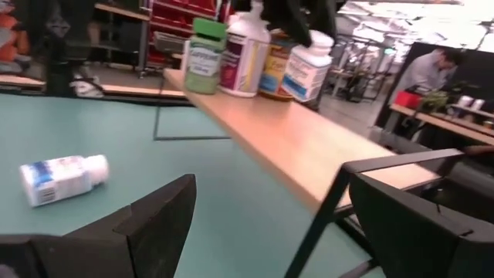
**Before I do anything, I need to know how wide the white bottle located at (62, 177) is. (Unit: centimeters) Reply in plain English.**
Edge to edge, the white bottle located at (62, 177) spans 5.0 cm.

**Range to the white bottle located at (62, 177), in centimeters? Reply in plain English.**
Looking through the camera, the white bottle located at (62, 177) is about 29.0 cm away.

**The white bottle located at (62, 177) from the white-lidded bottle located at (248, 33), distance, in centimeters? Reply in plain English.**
From the white bottle located at (62, 177) to the white-lidded bottle located at (248, 33) it is 29.2 cm.

